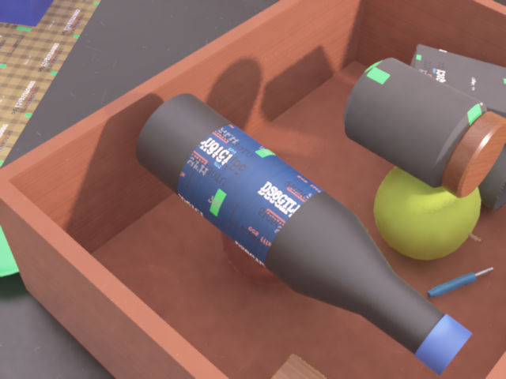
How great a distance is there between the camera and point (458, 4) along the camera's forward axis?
562mm

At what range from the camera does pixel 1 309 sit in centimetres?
48.2

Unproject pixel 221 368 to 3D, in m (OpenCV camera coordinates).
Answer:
(-0.021, 0.122, 0.454)

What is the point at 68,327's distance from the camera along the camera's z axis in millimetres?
465

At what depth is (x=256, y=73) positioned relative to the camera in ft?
1.815

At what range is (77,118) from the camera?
0.618 m

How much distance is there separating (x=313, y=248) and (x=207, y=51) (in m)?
0.192

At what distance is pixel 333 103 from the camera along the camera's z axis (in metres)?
0.637

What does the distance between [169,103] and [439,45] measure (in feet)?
0.945

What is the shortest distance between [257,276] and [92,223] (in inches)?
5.13

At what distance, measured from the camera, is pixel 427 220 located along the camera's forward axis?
464 millimetres

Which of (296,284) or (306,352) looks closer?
(296,284)

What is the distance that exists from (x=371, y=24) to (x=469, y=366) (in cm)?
33.5

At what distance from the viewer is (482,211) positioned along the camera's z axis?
0.553m

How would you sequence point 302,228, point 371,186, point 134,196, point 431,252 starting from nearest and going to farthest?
point 302,228
point 431,252
point 134,196
point 371,186

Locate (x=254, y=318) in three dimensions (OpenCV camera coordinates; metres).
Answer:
(0.001, 0.093, 0.480)

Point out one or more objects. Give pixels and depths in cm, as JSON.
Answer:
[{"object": "bottle", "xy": [289, 225], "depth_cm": 38.4}]

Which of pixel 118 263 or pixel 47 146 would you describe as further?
pixel 118 263
